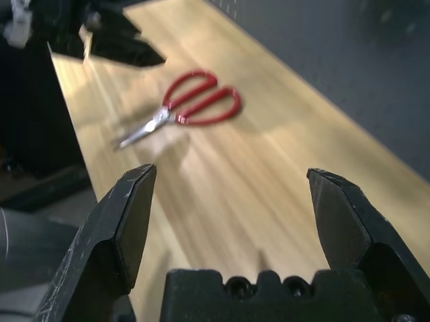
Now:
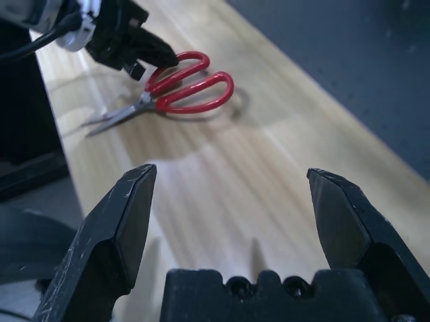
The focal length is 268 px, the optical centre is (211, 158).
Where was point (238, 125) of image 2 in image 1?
[240, 132]
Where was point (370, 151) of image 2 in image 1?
[366, 150]
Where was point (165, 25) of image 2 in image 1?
[172, 43]
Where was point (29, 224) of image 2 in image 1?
[55, 230]
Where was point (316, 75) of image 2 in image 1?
[313, 81]
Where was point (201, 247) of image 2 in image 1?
[207, 244]
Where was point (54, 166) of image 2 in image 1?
[75, 178]
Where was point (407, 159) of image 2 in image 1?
[402, 157]
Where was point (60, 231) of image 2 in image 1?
hidden
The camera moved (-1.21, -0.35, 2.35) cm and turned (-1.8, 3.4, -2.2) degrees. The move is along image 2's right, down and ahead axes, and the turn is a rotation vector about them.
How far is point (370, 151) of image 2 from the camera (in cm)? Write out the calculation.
In image 1: (366, 150)
Lens distortion: small
With the camera's turn undone = (366, 150) rotated by (1.8, -3.4, 2.2) degrees = (346, 147)
Shift in x = 346 - 370 = -24 px
Pixels from centre = 346 - 211 = 135 px
Depth = (focal length * move right - pixels from centre * move ahead) / shift = (268 * (-1.21) - 135 * 2.35) / (-24) = (-324.28 - 317.25) / (-24) = -641.53 / (-24) = 26.7 cm
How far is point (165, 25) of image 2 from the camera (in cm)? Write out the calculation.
In image 1: (172, 43)
Lens distortion: small
With the camera's turn undone = (172, 43) rotated by (1.8, -3.4, 2.2) degrees = (160, 30)
Shift in x = 160 - 165 = -5 px, too small to triangulate
Depth by eye ≈ 39.0 cm
